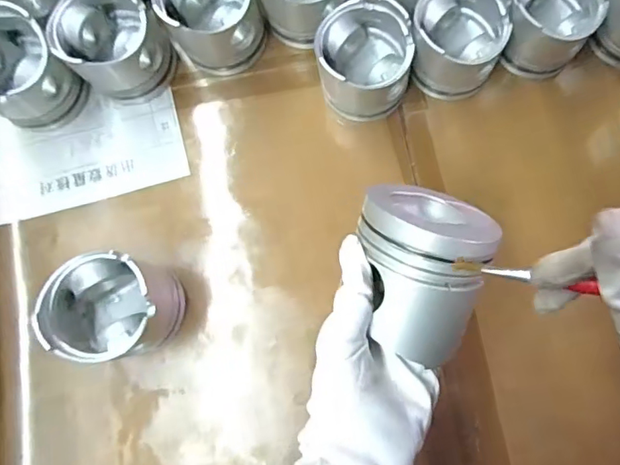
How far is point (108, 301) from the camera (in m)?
0.421
